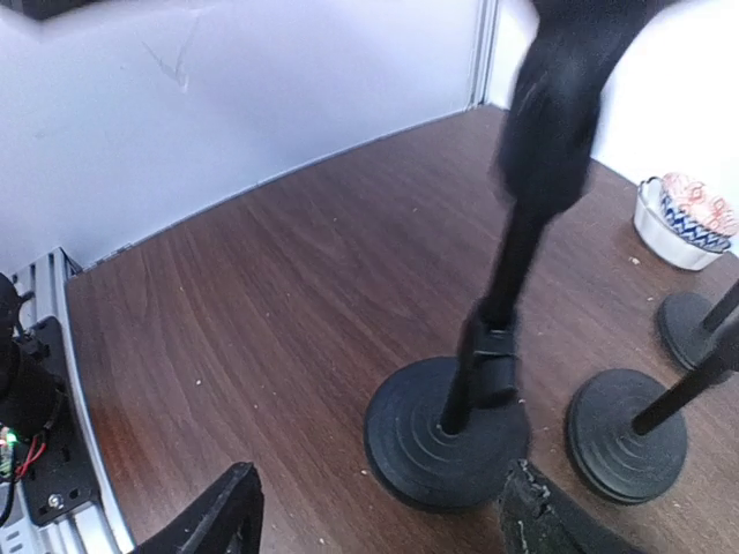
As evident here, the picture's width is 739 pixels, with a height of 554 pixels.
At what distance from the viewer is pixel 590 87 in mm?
77

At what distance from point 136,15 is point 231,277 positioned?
295 millimetres

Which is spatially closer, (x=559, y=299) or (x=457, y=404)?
(x=457, y=404)

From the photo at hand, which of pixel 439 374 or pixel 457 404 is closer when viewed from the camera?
pixel 457 404

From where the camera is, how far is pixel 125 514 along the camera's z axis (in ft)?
0.657

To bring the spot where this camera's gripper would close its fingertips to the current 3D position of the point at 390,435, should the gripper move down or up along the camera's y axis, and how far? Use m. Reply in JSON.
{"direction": "down", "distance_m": 0.051}

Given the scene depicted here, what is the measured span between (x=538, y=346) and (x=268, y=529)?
0.248 meters

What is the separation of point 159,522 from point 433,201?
0.400m

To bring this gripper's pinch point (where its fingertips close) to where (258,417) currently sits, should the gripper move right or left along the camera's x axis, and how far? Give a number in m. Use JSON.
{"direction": "left", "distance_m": 0.086}

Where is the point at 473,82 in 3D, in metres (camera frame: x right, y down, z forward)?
(0.184, -0.357, 0.656)

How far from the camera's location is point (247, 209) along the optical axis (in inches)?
16.45

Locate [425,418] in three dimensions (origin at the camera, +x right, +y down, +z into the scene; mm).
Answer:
(33, 96, 247)

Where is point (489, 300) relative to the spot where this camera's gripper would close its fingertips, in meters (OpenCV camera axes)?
(0.040, -0.045, 0.046)

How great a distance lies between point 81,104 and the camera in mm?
305

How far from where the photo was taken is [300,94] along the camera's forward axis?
0.477m

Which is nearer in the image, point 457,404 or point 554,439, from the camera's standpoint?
point 457,404

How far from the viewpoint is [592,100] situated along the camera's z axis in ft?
0.262

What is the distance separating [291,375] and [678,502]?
0.323 metres

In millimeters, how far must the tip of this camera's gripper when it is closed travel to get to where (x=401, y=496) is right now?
156

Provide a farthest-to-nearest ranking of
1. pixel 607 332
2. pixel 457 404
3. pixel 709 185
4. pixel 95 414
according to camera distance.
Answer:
pixel 709 185 > pixel 607 332 > pixel 95 414 > pixel 457 404

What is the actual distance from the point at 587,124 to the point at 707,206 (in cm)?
48.4

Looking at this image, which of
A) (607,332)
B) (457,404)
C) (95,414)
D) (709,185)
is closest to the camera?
(457,404)

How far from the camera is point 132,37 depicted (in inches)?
11.77

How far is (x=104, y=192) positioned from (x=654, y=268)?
2.115ft

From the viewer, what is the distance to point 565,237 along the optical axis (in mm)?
397

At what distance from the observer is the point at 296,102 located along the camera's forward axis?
1.577 ft

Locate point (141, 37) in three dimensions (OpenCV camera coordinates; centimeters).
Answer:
(-24.3, -24.6, 30.6)
